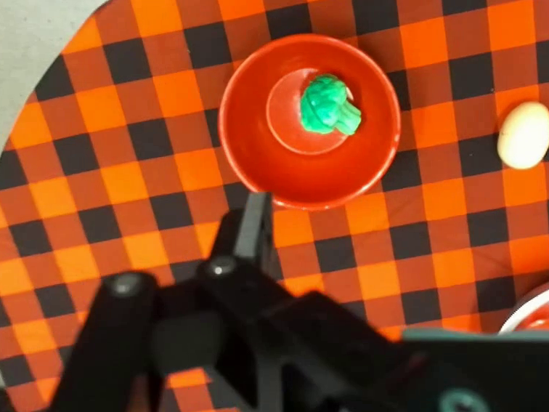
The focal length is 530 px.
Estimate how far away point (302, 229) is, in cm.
58.2
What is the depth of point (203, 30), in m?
0.523
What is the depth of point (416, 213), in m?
0.568
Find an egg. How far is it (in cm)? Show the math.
Pixel: (526, 136)
Edge pixels: (514, 168), (537, 101)
Size in pixels = √((537 − 514)² + (168 − 101)²) = 71 px
Actual size ≈ 6.9 cm
Distance = focal length × actual size ÷ size in pixels = 530 × 6.9 ÷ 71 = 51.5 cm
